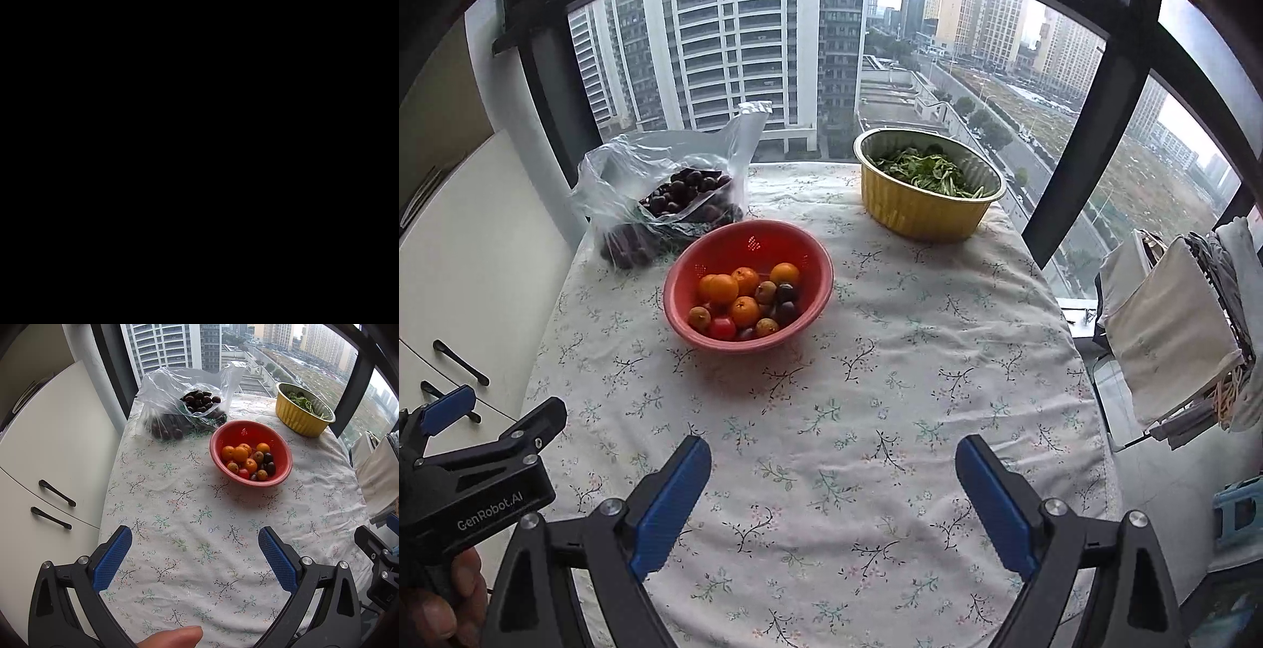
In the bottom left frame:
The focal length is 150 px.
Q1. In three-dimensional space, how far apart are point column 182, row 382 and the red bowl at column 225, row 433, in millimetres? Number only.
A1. 187

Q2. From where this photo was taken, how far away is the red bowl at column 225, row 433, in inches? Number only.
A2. 14

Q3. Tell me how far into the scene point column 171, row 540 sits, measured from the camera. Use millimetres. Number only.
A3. 290

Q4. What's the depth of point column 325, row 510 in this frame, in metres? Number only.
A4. 0.29

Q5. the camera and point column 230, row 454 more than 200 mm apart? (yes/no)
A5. yes

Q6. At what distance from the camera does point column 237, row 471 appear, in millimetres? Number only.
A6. 317

